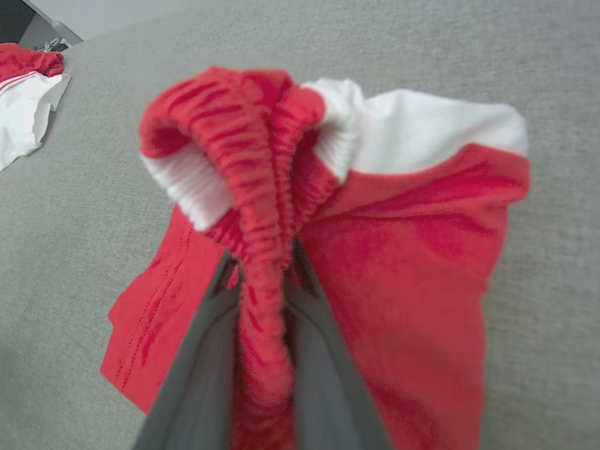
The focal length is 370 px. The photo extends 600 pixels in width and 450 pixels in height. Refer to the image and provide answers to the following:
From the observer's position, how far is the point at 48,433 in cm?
22.2

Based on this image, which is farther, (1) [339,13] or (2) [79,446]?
(1) [339,13]

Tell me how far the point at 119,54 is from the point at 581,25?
1.305 feet

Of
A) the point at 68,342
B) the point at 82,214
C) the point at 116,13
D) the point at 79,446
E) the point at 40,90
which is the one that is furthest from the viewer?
the point at 116,13

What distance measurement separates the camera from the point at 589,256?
0.455ft

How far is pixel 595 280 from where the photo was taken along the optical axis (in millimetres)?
135

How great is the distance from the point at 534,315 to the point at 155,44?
377mm

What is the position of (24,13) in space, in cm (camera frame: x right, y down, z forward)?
(-129.3, -99.9, 155.3)

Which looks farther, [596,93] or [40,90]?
[40,90]

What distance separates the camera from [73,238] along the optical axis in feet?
0.891

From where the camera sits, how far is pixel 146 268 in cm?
21.3

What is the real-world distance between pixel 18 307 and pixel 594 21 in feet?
1.363

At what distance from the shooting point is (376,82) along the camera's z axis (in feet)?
0.682

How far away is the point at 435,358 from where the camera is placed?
12.7 cm

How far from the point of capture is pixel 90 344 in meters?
0.227

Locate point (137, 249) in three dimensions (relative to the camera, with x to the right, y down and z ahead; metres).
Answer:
(-0.109, 0.016, 0.235)

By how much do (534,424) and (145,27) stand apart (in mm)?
462

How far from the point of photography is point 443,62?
0.643ft

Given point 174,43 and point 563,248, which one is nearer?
point 563,248

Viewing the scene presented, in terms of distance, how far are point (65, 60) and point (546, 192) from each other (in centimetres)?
55.2

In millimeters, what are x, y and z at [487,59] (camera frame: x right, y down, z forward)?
(93, -82, 186)

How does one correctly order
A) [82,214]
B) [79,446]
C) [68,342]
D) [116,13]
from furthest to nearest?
[116,13], [82,214], [68,342], [79,446]

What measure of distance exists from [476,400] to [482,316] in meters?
0.029
